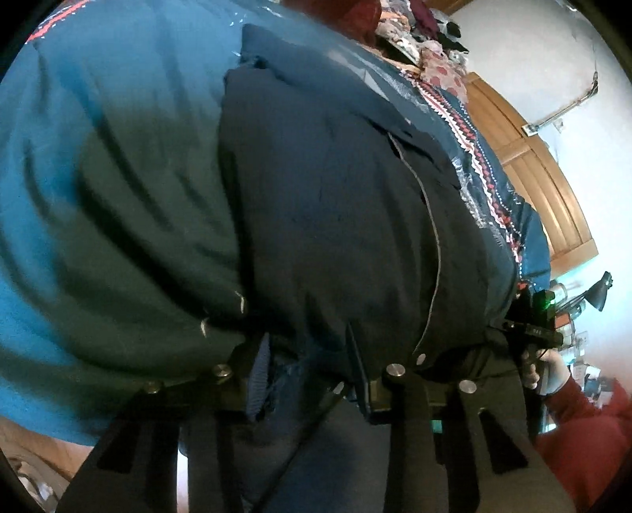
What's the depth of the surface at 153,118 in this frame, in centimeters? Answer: 10.7 centimeters.
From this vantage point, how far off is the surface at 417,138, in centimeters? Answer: 43.3 centimeters.
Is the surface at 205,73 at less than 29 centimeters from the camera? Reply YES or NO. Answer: YES.
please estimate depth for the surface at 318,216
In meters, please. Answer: 0.162 meters.
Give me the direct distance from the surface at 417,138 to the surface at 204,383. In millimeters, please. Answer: 538 millimeters.
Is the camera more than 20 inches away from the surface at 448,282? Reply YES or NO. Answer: NO.
